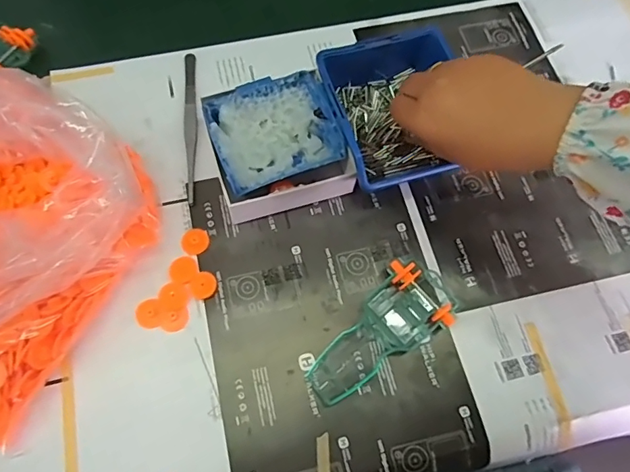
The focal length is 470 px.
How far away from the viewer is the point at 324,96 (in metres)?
0.376

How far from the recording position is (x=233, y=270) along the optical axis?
377 millimetres

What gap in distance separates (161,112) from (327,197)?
174 millimetres

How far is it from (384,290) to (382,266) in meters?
0.023

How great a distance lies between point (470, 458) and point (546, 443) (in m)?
0.056

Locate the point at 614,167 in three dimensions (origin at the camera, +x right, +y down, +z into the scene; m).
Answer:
(0.172, -0.040, 0.278)

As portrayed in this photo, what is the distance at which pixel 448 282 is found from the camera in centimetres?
38.5

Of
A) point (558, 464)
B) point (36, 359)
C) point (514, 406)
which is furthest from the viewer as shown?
point (558, 464)

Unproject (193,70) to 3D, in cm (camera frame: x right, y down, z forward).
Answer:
(-11.7, -15.9, 43.4)

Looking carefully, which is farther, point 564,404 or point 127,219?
point 564,404

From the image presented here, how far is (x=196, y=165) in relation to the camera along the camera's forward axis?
40.3cm

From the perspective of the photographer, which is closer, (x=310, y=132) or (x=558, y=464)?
(x=310, y=132)

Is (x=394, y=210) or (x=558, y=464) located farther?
(x=558, y=464)

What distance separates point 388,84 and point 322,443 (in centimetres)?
30.6

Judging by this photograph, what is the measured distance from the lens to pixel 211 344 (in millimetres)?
358

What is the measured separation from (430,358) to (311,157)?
0.186m

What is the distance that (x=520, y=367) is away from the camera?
0.368 m

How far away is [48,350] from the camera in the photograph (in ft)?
1.052

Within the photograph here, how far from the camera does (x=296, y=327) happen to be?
367 millimetres

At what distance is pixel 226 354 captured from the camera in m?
0.356

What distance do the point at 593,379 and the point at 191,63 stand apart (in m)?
0.432

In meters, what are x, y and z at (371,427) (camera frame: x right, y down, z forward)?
(0.040, 0.137, 0.346)

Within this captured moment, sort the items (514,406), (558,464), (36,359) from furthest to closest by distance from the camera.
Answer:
(558,464) > (514,406) > (36,359)
